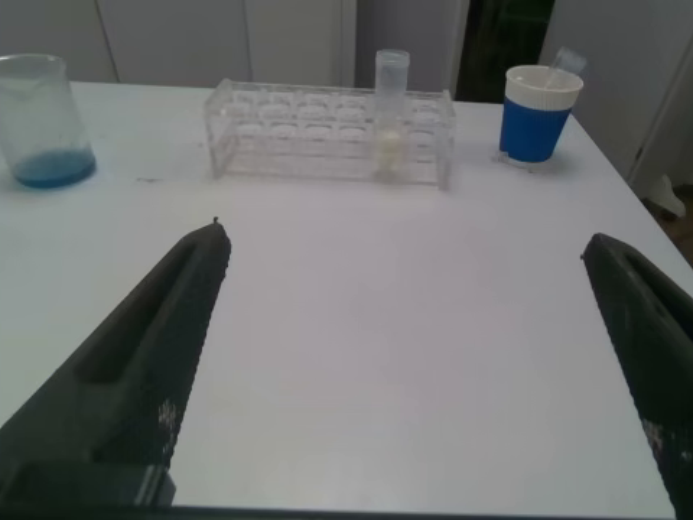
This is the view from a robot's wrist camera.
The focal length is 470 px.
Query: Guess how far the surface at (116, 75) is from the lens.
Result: about 1.391 m
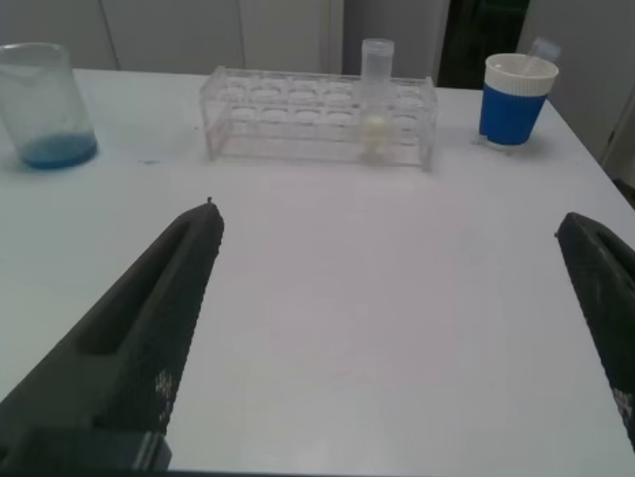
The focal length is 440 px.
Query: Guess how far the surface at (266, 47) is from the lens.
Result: about 1.293 m
